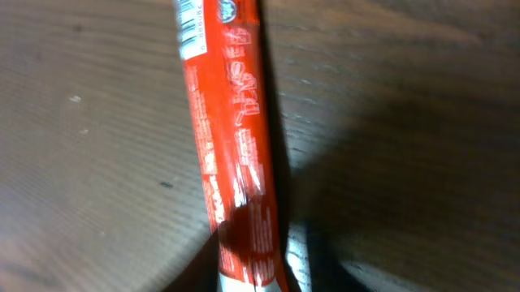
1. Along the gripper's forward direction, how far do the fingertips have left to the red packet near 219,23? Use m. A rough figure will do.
The red packet near 219,23 is 0.02 m ahead.
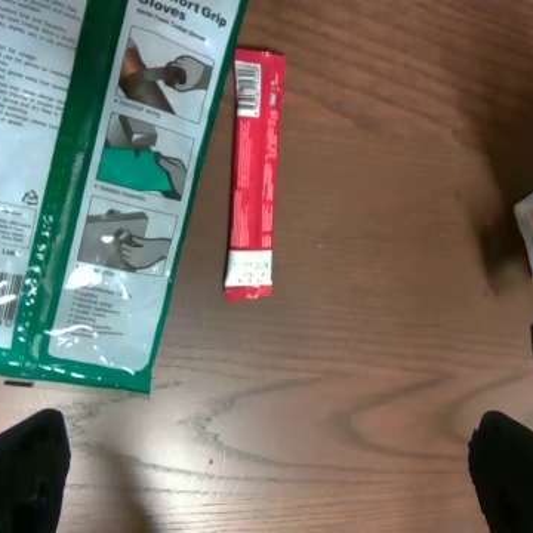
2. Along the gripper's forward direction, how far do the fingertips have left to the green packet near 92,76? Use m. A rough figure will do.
The green packet near 92,76 is 0.21 m ahead.
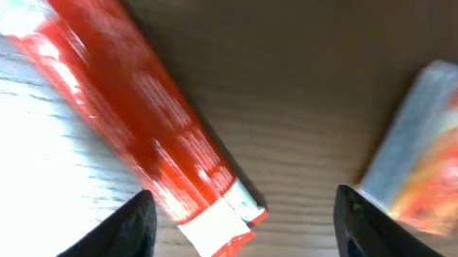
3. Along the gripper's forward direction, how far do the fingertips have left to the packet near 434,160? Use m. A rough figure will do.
The packet near 434,160 is 0.05 m ahead.
